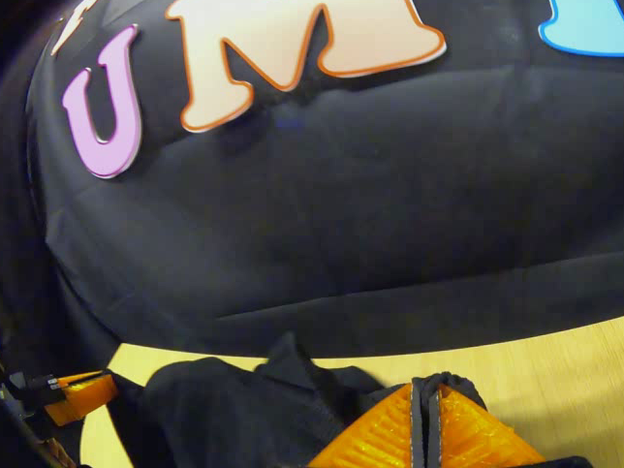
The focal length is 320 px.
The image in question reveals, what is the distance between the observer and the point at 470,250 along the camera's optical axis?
417 mm

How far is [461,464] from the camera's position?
0.060 meters

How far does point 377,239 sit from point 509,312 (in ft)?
0.908

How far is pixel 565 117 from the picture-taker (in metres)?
0.286

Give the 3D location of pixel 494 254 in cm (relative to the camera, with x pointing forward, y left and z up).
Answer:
(41.0, -26.4, -2.9)

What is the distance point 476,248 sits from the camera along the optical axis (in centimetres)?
41.3

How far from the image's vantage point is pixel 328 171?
41.2 centimetres

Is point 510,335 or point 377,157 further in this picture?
point 510,335

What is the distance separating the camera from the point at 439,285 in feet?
1.504

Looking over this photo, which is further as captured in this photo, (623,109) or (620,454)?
(623,109)

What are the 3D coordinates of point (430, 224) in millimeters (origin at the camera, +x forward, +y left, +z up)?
(413, -160, 18)

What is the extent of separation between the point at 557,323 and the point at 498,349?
0.304 meters

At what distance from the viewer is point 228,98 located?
0.394 meters

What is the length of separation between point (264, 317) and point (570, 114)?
613 mm

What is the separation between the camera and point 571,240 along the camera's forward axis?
363 millimetres

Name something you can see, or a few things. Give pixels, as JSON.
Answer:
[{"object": "garment", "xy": [228, 427]}]

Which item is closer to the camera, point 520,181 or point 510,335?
point 520,181

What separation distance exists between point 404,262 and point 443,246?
63mm
